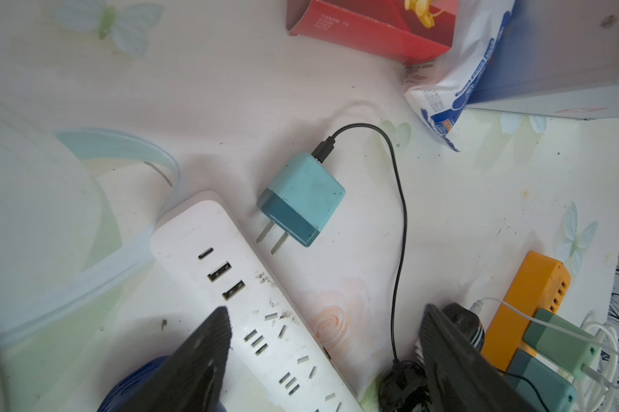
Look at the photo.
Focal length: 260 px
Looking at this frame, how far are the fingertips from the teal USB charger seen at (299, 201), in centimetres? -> 7.5
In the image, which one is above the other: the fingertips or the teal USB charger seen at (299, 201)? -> the teal USB charger seen at (299, 201)
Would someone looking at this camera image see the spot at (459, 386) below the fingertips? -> yes
